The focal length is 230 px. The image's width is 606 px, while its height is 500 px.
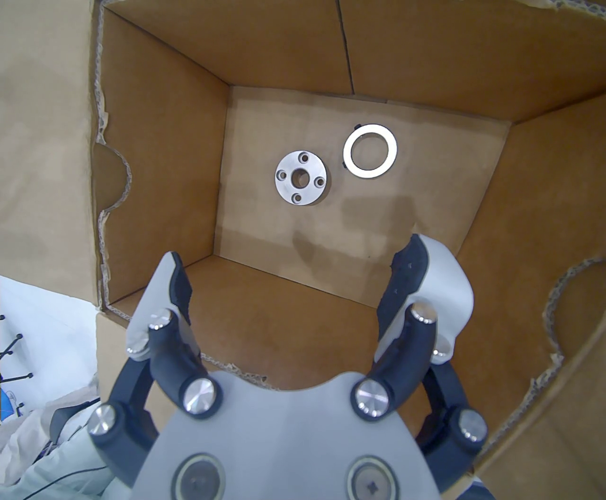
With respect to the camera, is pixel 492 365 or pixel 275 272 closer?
pixel 492 365

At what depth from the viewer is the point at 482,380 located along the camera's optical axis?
13.3 centimetres

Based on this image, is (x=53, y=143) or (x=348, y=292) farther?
(x=348, y=292)

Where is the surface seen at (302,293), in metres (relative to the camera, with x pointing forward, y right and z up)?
(0.271, 0.013, -0.065)

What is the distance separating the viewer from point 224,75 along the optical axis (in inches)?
9.18

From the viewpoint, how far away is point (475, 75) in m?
0.13

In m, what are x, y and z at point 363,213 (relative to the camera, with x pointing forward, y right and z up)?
(0.244, 0.079, 0.028)

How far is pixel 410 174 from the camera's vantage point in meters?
0.22

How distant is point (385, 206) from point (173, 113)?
22.6 centimetres

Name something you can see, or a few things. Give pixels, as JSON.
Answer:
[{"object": "flat metal ring", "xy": [370, 150]}]

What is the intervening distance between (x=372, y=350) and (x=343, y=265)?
0.10m

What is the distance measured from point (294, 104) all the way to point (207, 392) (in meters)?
0.27

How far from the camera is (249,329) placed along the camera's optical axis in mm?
202

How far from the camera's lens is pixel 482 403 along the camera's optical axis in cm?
12.6

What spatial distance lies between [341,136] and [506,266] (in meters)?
0.18

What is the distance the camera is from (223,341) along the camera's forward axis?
0.608ft

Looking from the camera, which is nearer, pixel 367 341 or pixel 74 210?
pixel 74 210

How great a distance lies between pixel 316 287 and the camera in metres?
0.28
